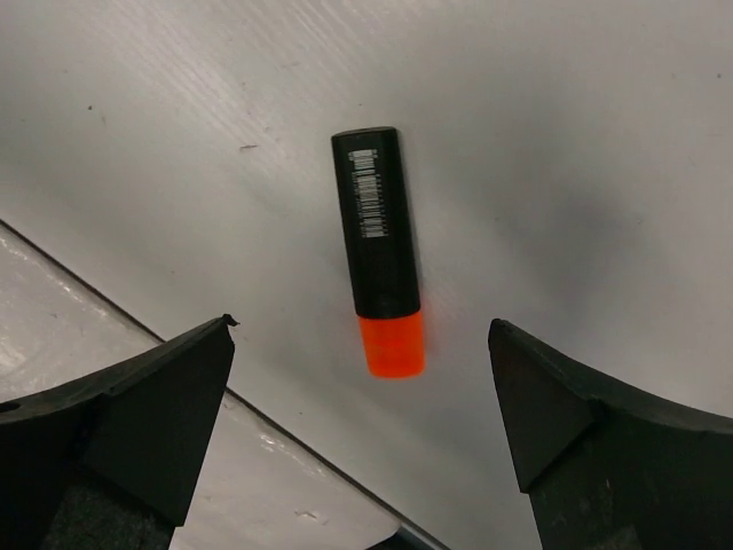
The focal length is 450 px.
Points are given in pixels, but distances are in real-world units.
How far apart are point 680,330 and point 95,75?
25.4 centimetres

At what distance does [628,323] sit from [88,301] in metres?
0.246

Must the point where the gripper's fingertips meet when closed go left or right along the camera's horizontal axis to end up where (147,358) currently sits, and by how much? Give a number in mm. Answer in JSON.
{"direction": "left", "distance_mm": 49}

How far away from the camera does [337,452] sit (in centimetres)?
24.6

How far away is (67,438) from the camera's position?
0.071m

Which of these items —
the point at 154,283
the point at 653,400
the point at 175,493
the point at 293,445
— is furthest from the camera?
the point at 293,445

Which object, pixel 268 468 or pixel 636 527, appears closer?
pixel 636 527

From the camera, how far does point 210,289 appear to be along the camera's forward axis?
0.205 metres

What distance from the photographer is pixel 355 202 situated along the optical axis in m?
0.164

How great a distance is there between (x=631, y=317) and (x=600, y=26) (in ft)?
0.373

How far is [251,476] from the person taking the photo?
25.8 cm

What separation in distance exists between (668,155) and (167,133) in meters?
0.185

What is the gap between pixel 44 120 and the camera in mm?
176

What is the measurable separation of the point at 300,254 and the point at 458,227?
0.067 m

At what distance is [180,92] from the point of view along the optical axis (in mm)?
165

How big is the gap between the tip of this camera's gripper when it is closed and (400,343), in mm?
43

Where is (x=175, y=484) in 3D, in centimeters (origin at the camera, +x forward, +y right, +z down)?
(10.8, -4.9, 5.1)

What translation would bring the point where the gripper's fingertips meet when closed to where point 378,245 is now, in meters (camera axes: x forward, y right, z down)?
(0.020, 0.007, -0.029)

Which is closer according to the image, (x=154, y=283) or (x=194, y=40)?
(x=194, y=40)

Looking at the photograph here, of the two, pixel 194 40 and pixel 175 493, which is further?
pixel 194 40

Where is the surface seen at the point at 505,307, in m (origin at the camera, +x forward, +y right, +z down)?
(0.192, 0.055, 0.015)

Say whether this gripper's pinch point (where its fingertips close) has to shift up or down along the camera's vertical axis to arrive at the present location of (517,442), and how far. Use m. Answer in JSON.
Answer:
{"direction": "down", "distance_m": 0.026}

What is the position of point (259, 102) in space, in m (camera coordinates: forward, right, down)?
(0.164, -0.043, -0.062)

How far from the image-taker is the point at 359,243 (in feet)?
0.558

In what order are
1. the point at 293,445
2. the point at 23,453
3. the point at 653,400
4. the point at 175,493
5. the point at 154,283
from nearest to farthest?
the point at 23,453, the point at 653,400, the point at 175,493, the point at 154,283, the point at 293,445

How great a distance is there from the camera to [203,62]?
159 mm

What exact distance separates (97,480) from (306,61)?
13.6 centimetres
